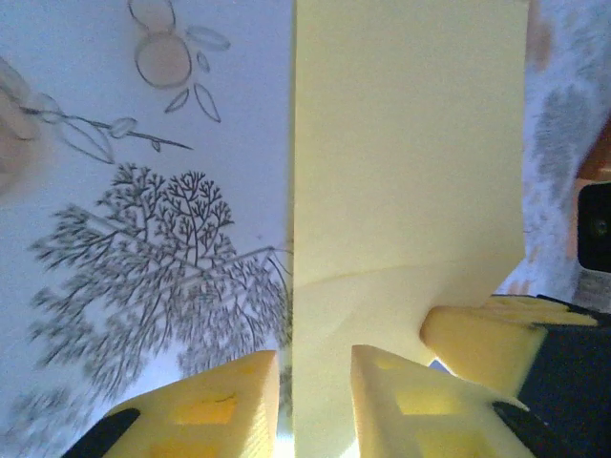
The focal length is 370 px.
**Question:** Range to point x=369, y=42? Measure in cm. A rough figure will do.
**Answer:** 12 cm

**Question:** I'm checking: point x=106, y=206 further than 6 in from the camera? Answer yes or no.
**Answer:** no

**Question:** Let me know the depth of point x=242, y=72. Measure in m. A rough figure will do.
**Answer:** 0.10 m

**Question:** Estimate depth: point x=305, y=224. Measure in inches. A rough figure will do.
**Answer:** 5 in

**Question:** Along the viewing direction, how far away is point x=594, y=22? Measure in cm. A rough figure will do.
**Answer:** 30 cm

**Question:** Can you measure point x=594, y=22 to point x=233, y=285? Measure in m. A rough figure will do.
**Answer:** 0.37 m

